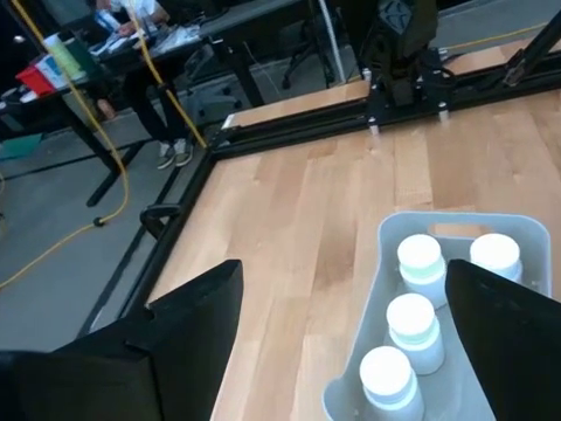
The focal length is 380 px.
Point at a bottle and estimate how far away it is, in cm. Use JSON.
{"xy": [386, 373], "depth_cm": 26.5}
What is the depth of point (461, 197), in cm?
45.6
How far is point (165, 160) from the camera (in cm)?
277.9
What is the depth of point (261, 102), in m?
2.215
